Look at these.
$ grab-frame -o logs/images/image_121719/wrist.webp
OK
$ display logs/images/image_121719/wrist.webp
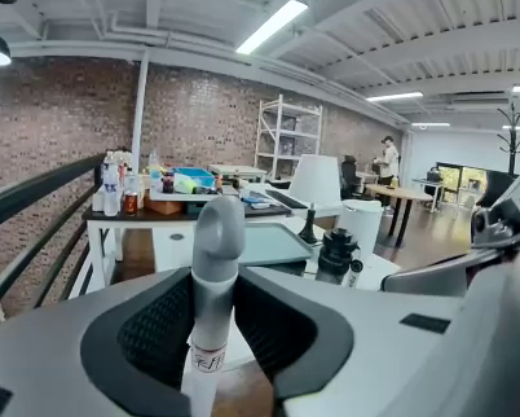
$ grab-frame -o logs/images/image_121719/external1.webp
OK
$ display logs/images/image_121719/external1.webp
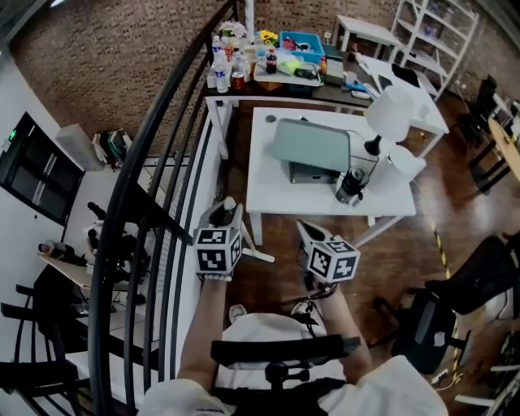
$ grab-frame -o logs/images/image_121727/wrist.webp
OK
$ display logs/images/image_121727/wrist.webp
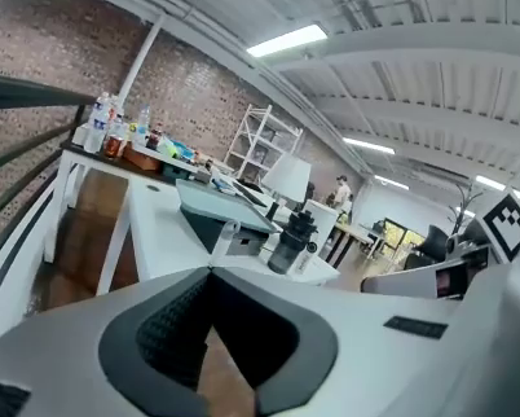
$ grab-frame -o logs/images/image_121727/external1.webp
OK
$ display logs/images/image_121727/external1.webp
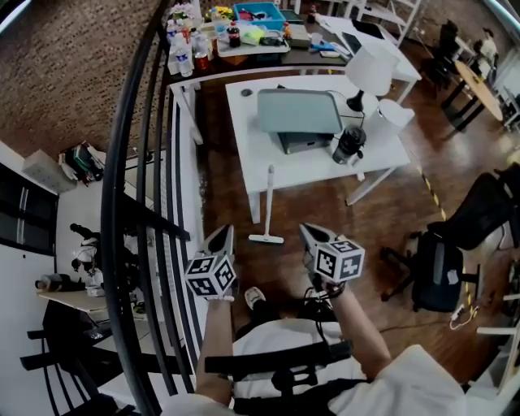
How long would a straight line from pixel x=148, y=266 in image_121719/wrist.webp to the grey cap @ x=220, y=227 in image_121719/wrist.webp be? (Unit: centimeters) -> 185 cm
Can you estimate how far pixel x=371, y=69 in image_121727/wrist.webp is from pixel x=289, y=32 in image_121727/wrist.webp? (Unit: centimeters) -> 173 cm
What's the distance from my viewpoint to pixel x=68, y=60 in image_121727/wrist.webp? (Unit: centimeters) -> 131 cm
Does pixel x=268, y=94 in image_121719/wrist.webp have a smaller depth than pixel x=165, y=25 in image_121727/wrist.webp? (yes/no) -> No
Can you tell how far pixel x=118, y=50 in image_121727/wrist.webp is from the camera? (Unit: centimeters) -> 171 cm
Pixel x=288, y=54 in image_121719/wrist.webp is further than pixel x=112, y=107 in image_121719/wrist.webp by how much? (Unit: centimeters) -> 110 cm
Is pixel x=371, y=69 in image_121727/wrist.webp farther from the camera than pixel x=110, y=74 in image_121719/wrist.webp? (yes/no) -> Yes
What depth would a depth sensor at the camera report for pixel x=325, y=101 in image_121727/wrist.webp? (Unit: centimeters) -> 413 cm
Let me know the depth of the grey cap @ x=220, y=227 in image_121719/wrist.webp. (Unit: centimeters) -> 9 cm
